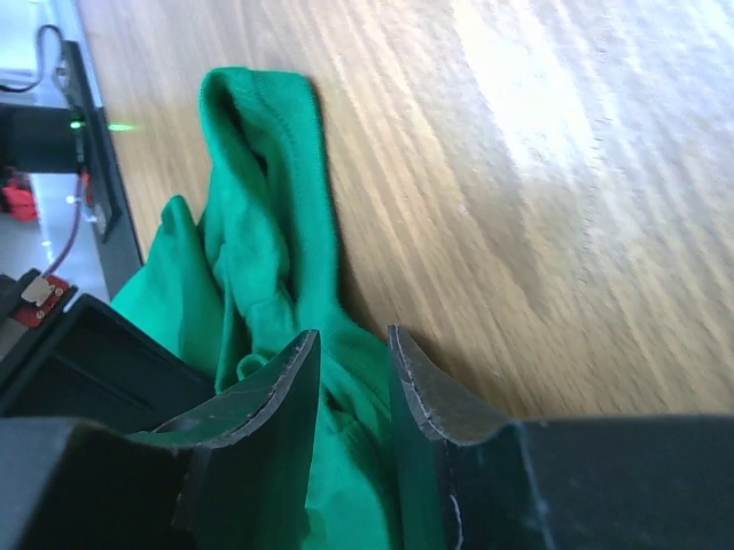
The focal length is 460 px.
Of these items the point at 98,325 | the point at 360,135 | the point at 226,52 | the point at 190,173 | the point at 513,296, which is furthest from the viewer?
the point at 190,173

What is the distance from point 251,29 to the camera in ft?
0.621

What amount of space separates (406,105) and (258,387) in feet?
0.291

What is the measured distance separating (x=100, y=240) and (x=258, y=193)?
1.236 feet

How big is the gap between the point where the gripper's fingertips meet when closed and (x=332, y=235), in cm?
3.8

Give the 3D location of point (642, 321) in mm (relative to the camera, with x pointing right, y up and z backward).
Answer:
(56, -9, -93)

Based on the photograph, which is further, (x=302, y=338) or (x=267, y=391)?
(x=302, y=338)

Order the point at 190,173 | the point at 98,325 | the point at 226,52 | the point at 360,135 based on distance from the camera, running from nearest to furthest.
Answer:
the point at 360,135 → the point at 98,325 → the point at 226,52 → the point at 190,173

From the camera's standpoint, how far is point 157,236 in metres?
0.250

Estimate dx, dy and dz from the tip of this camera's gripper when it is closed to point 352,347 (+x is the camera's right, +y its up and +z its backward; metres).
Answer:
(0.000, -0.004, -0.005)

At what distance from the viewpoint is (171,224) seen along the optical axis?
0.787ft

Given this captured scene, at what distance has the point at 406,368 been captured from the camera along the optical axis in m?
0.106

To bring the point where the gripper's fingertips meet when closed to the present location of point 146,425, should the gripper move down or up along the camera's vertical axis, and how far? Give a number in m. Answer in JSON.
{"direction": "down", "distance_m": 0.041}

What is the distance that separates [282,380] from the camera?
9.8 cm

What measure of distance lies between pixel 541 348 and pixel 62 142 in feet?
1.557

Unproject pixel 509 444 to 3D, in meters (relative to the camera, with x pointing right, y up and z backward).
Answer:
(0.010, -0.012, -0.034)

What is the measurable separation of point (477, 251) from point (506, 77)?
43mm

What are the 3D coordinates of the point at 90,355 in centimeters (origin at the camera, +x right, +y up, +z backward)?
(-10.7, -3.0, -17.2)

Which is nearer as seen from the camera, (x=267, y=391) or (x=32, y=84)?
(x=267, y=391)

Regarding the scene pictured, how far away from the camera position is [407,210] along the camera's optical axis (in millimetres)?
138

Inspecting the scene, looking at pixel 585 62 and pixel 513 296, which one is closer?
pixel 585 62

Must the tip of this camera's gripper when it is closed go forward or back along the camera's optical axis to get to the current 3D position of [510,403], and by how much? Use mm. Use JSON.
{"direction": "back", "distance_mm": 29}

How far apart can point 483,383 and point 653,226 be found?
6.0cm

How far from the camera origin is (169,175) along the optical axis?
0.952ft

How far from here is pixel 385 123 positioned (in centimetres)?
13.9

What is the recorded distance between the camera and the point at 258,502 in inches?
2.73
